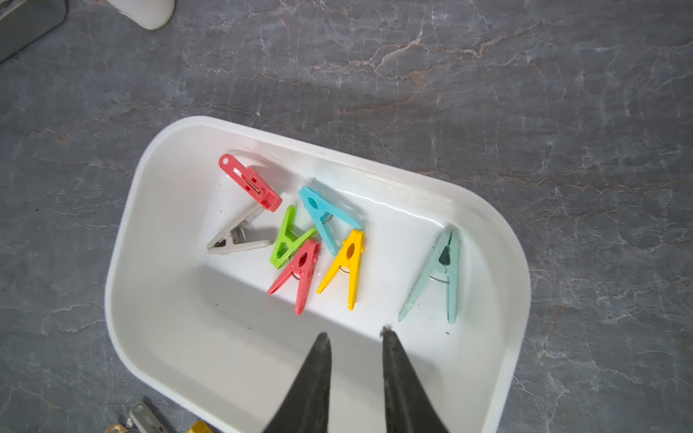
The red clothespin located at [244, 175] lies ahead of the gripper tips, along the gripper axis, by 117 millimetres.
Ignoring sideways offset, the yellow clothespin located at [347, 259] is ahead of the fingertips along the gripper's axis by 85 millimetres.
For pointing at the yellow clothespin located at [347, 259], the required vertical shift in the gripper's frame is down.
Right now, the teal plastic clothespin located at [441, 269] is 96 millimetres from the gripper tips.
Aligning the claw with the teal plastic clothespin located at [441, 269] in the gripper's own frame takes 61 millimetres right and 21 millimetres down.
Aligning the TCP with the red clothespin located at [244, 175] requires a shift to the left.
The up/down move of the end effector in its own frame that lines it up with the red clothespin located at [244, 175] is 26 millimetres up.
